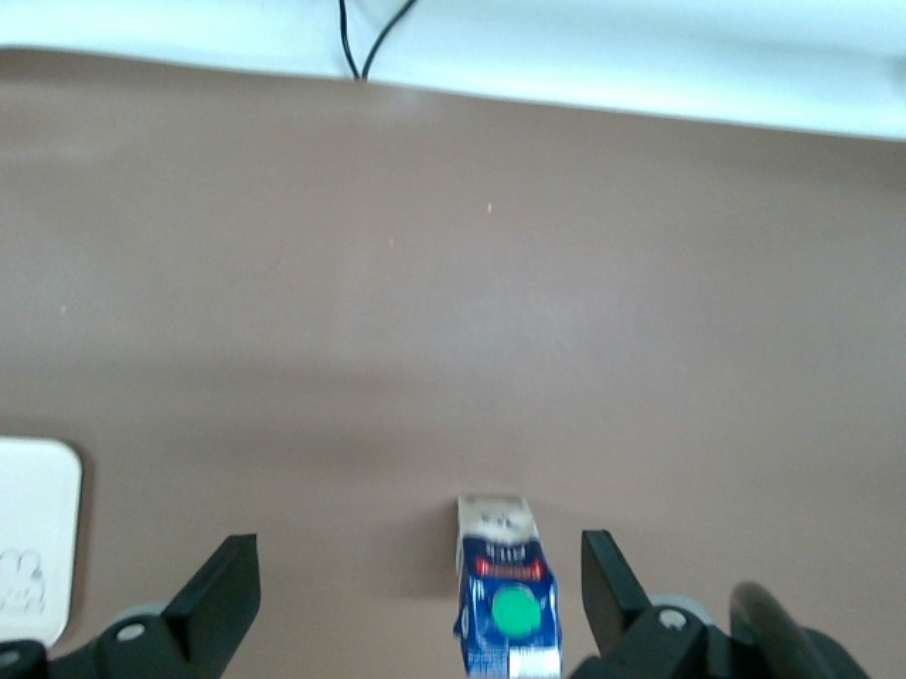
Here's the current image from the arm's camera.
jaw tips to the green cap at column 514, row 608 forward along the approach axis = 8.7in.
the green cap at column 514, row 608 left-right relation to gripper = Right.
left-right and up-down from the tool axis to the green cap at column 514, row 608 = 2.2in right; 6.5in down.
